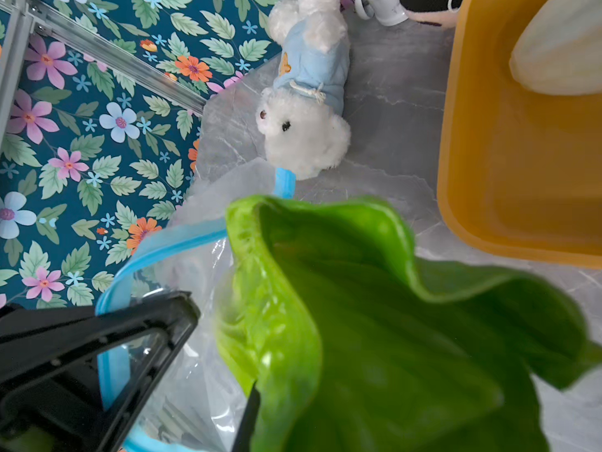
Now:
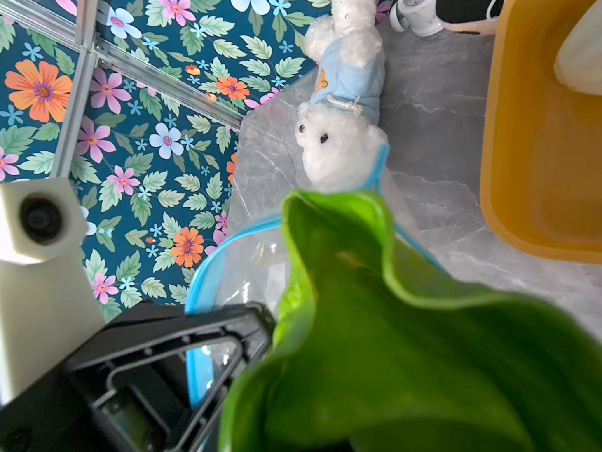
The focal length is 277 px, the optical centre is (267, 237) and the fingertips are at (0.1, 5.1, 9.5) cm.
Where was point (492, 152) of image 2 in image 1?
[449, 147]
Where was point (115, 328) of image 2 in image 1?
out of view
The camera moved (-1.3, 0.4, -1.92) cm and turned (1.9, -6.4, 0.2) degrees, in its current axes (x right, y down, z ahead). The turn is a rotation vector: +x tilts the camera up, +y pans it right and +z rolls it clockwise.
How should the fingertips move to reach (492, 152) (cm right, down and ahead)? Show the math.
Same point in image 1: (449, 147)
Lens distortion: small
With the camera's turn undone = (449, 147) rotated by (-1.9, 6.4, -0.2) degrees = (494, 149)
Disparity in y = 149 - 152 = -3 px, too small to triangulate
Depth ≈ 23.8 cm
Right of the camera ≈ 19.3 cm
Down from the camera ≈ -6.8 cm
Offset = (right, down, depth) - fingertips = (19.3, -6.8, 23.8) - (0.1, 5.1, 9.5) = (19.2, -11.9, 14.3) cm
Between the fingers? no
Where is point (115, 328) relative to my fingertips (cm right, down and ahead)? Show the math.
Same point in image 1: out of view, so can't triangulate
Depth ≈ 12.1 cm
Right of the camera ≈ -6.7 cm
Down from the camera ≈ 3.7 cm
Offset = (right, down, depth) - fingertips = (-6.7, 3.7, 12.1) - (0.1, 5.1, 9.5) = (-6.8, -1.4, 2.6) cm
Between the fingers? no
